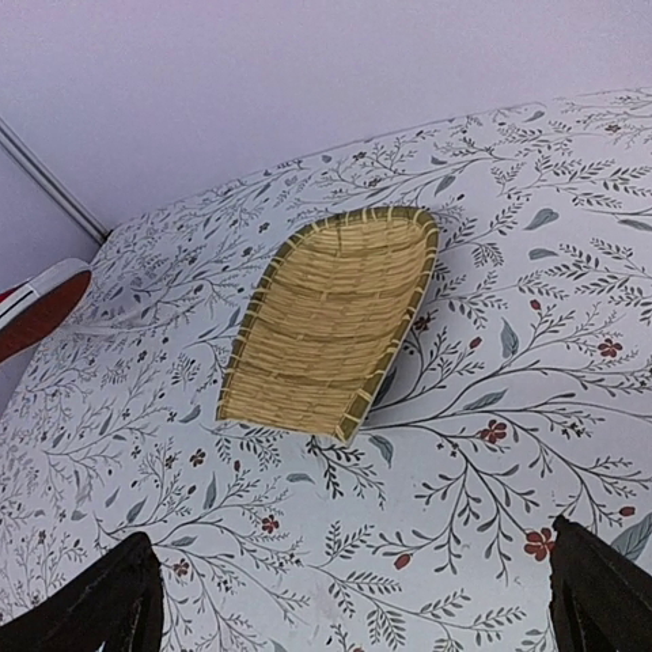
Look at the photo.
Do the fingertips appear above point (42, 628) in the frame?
yes
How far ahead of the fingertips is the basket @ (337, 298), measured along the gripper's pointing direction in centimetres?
30.5
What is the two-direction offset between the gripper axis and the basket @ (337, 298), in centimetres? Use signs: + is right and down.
-1.0, 6.1
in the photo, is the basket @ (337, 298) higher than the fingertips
yes
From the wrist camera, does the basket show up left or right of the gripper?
left
